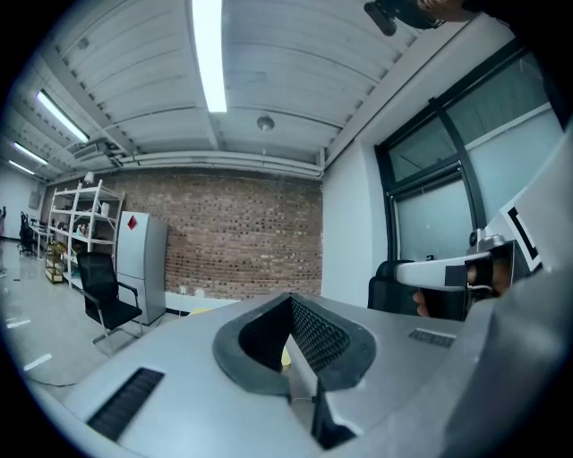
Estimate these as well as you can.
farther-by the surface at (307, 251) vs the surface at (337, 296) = 0.5 m.
